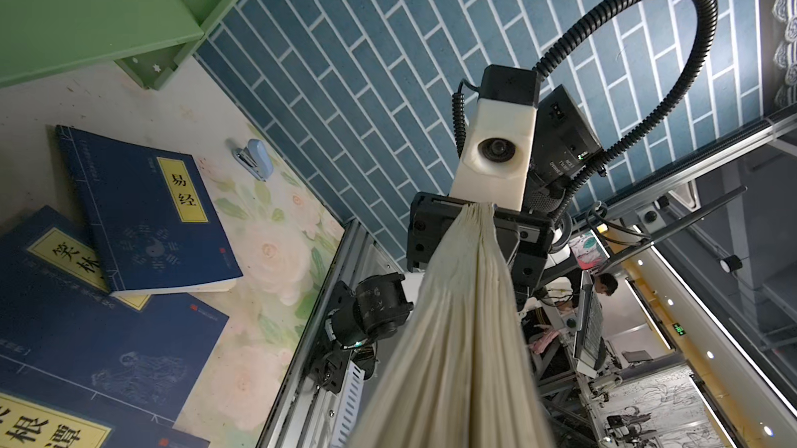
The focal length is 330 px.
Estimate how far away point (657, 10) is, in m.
0.562
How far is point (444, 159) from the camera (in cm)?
72.5
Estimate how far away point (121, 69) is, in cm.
44.5
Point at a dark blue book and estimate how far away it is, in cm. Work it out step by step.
Location: (164, 250)
Opposite edges: (90, 226), (204, 186)
Size in pixels = sqrt((204 - 90)^2 + (226 - 186)^2) = 121 px
Physical size: about 13.5 cm
Depth = focal length * physical size / size in pixels = 330 * 13.5 / 121 = 36.8 cm
